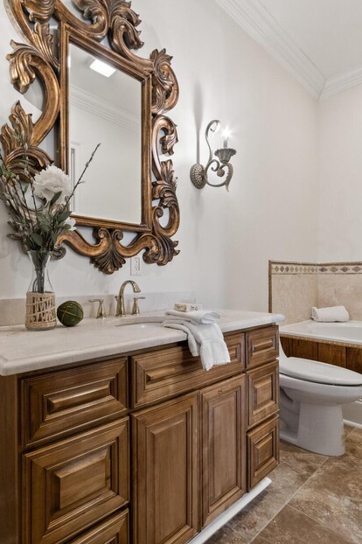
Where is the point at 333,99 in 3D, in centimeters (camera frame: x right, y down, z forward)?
(151, -174, 347)

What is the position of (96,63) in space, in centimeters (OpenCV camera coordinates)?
(-41, -98, 150)

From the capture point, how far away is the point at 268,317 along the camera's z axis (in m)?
1.56

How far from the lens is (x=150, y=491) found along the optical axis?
3.22 feet

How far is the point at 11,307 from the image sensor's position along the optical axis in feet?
3.88

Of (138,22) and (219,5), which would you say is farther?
(219,5)

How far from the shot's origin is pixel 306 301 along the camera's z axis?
3.26m

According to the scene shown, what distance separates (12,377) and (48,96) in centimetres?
116

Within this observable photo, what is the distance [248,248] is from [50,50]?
1755 mm

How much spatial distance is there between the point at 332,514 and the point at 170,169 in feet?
6.14

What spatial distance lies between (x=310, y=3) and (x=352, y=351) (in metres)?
2.56

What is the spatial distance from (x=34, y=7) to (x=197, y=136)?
42.2 inches

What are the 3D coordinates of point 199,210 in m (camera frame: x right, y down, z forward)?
(0.11, -0.39, 2.06)

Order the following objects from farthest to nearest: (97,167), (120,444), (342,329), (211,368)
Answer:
(342,329) > (97,167) > (211,368) > (120,444)

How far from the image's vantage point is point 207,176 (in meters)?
2.09

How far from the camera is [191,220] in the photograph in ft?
6.58

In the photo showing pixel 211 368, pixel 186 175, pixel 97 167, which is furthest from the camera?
pixel 186 175

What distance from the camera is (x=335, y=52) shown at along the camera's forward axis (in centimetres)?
305

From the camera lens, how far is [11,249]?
121cm

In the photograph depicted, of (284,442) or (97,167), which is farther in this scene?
(284,442)

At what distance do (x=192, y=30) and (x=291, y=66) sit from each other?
1402 mm

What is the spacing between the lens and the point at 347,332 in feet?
9.90

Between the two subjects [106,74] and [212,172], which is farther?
[212,172]
